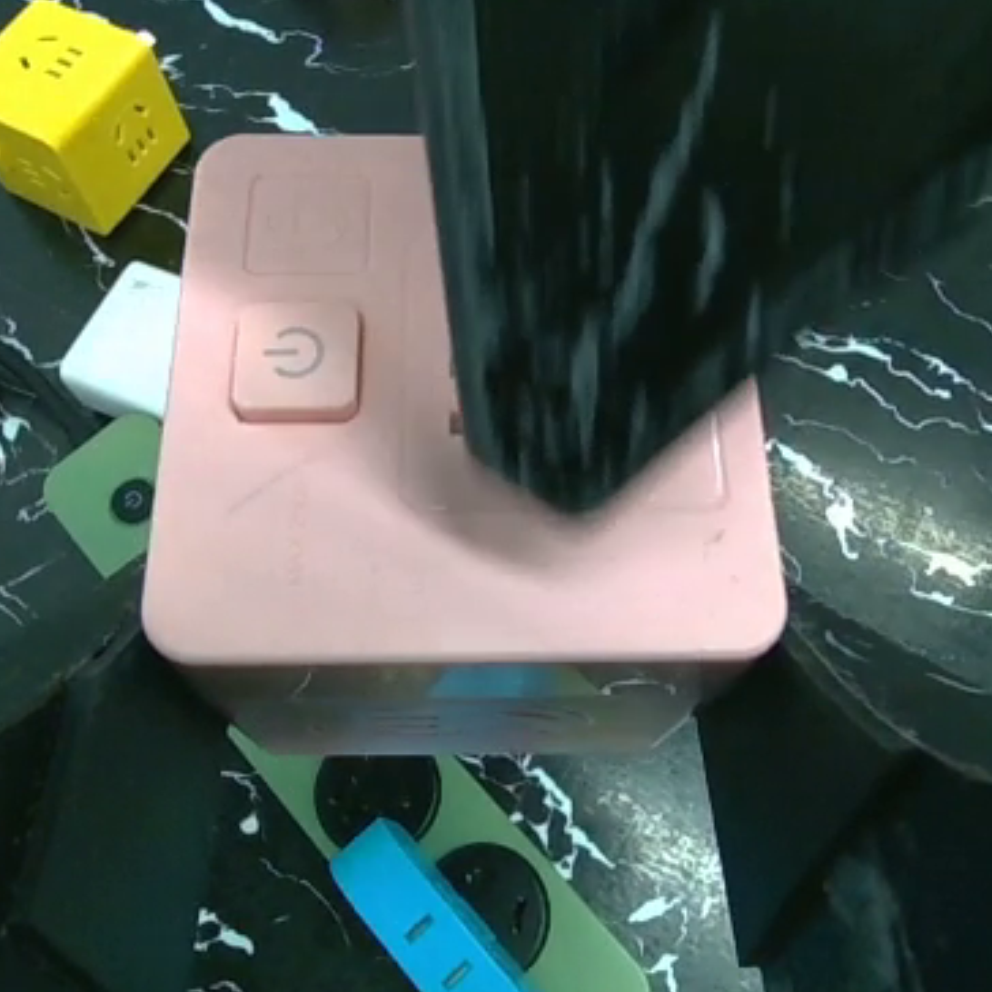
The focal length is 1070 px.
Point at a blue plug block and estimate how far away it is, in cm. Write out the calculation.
Pixel: (426, 930)
Endpoints: (409, 980), (480, 924)
Size in the image = sqrt((480 - 409)**2 + (980 - 924)**2) = 90 px
Real size ~ 2.0 cm
Depth = focal length * real size / size in the image = 1070 * 2.0 / 90 = 23.8 cm
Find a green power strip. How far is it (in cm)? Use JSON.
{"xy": [584, 974], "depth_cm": 28.3}
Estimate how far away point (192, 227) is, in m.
0.11
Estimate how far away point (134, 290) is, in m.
0.39
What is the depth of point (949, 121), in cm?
6.3
